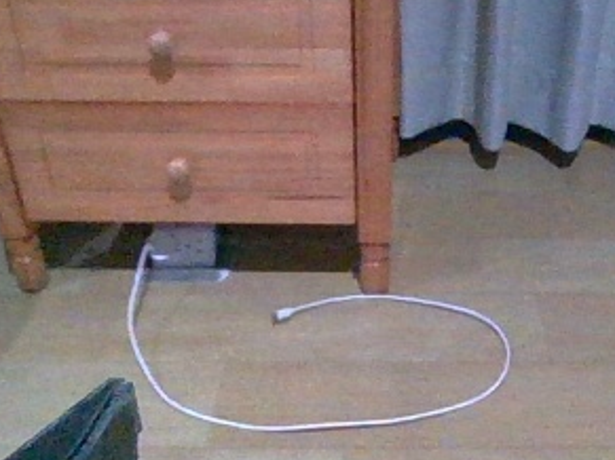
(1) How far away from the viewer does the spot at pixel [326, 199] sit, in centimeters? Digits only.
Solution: 96.4
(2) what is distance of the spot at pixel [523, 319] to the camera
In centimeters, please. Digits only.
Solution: 98.5
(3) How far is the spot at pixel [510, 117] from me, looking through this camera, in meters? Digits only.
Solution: 1.144
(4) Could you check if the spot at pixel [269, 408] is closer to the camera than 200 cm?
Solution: Yes
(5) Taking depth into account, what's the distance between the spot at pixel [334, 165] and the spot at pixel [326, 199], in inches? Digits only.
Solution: 1.8
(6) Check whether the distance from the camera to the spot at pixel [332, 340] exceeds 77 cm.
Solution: Yes
